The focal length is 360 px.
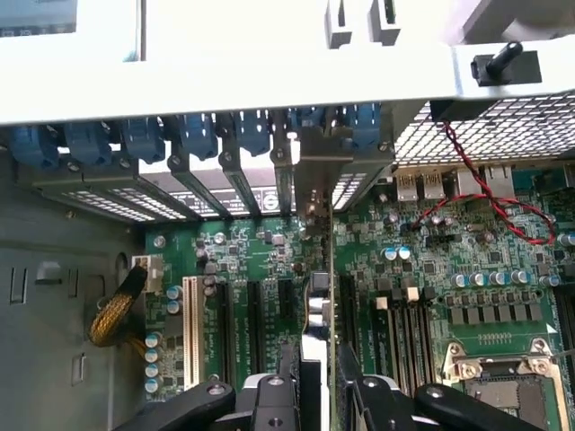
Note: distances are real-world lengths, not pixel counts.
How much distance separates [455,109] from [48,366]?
193mm

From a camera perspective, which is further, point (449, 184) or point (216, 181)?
point (449, 184)

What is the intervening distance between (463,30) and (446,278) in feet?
0.654

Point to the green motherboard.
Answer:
(404,269)

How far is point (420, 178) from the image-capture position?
0.236 m

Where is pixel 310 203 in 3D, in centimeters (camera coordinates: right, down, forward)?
(1.2, -0.9, 18.8)

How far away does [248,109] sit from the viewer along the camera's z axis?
0.327 ft

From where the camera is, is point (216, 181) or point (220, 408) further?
point (216, 181)

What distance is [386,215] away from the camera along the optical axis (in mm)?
245

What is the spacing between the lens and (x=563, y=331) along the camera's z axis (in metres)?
0.232

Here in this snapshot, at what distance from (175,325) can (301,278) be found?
0.290 ft

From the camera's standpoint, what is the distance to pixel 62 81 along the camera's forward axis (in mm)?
99

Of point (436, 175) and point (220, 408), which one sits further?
point (436, 175)

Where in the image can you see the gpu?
(314,305)

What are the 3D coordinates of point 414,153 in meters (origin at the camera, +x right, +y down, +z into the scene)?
(0.070, -0.037, 0.194)

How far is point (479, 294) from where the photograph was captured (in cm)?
23.5

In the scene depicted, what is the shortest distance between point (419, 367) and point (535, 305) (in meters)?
0.088

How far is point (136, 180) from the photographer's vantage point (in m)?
0.142

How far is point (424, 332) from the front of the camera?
0.230 m
